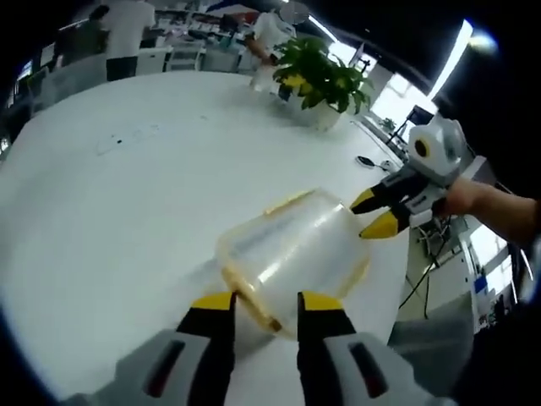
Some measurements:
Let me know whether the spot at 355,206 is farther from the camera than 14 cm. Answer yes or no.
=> yes
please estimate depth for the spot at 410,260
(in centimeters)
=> 179.5 cm
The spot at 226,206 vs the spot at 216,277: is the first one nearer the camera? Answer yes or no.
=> no
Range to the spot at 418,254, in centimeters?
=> 199.8 cm
